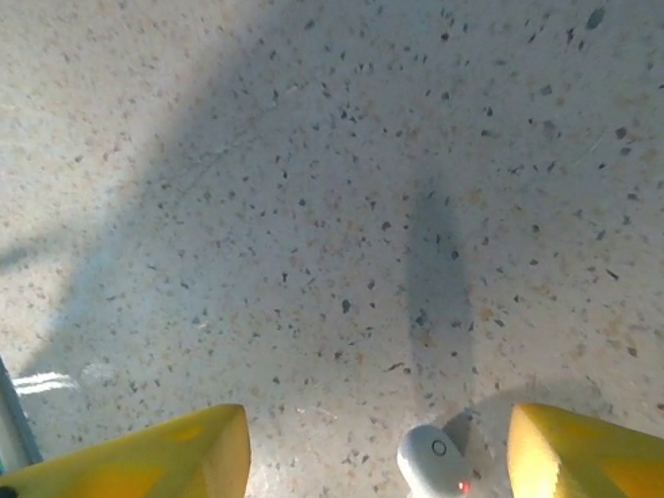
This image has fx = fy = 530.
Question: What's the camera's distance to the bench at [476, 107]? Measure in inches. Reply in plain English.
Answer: The distance between the lens and the bench at [476, 107] is 5.6 inches.

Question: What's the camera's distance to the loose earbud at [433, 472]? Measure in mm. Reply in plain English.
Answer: Measured from the camera, the loose earbud at [433, 472] is 133 millimetres away.

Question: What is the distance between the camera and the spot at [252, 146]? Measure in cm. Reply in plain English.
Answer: The z-distance from the camera to the spot at [252, 146] is 19.7 centimetres.

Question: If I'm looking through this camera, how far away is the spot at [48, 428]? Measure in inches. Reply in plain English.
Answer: In this image, the depth of the spot at [48, 428] is roughly 11.2 inches.

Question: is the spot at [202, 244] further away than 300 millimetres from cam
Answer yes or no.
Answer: no

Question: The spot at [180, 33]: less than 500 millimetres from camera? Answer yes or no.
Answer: yes

